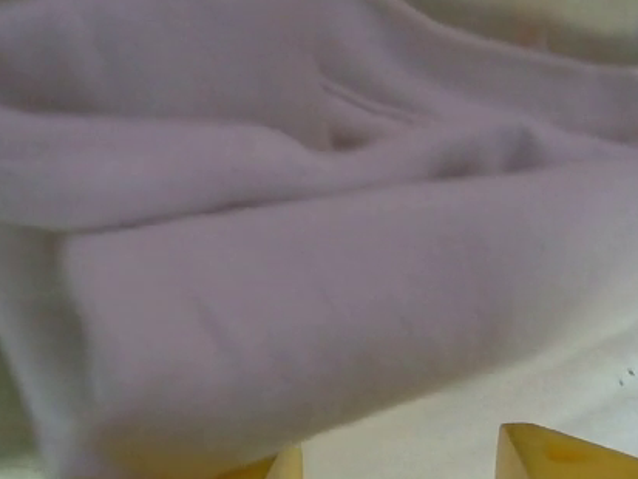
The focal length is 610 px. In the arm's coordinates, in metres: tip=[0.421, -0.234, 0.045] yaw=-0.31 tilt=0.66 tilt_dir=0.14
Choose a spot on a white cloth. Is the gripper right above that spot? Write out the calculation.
White cloth: pixel (320, 257)
Going straight down, the gripper lands at: (317, 351)
Offset right in the picture ≈ -0.012 m
Offset up in the picture ≈ 0.027 m
Picture right, in the arm's axes = (cos(yaw), sin(yaw)) = (cos(-0.31), sin(-0.31)) = (0.952, -0.305)
Picture up, in the arm's axes = (-sin(yaw), cos(yaw)) = (0.305, 0.952)
Move = offset right × picture right + offset up × picture up = -0.012 × (0.952, -0.305) + 0.027 × (0.305, 0.952) = (-0.003, 0.029) m
Target = tip + move = (0.421, -0.234) + (-0.003, 0.029) = (0.418, -0.205) m
Length of the move = √((-0.003)² + 0.029²) = 0.029 m
Lined up (within 0.02 m)? 0.029 ≥ 0.02, so no
